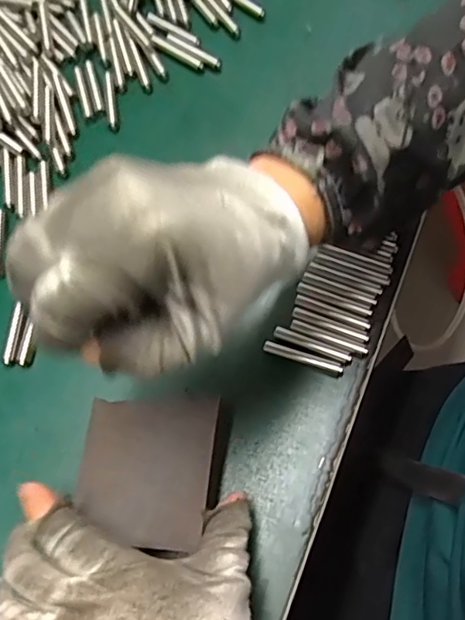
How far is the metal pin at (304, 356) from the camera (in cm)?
33.1
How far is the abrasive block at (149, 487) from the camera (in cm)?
29.9
